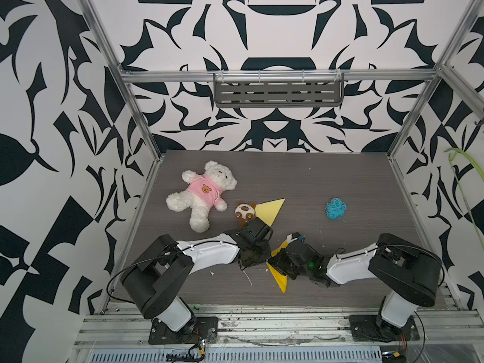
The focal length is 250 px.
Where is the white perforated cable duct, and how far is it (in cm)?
(96, 356), 71.1 cm
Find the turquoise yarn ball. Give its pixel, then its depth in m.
(335, 209), 0.999 m
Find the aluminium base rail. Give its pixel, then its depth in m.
(239, 328), 0.763 m
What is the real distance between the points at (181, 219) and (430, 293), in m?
0.767
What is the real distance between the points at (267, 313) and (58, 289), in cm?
59.2
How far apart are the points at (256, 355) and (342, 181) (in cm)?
75.6
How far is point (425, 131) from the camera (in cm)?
103.7
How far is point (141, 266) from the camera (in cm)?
46.4
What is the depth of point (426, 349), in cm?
72.2
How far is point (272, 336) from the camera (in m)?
0.746
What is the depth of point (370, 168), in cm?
119.7
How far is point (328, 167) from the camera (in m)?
1.198
